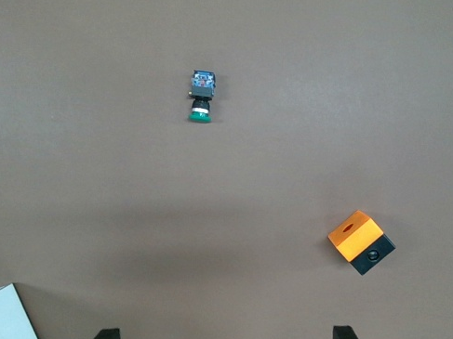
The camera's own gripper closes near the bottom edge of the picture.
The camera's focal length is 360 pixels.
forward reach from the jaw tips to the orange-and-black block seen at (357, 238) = 40 cm
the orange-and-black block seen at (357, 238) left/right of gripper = right
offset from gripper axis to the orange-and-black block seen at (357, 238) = right: 18 cm; down: 4 cm
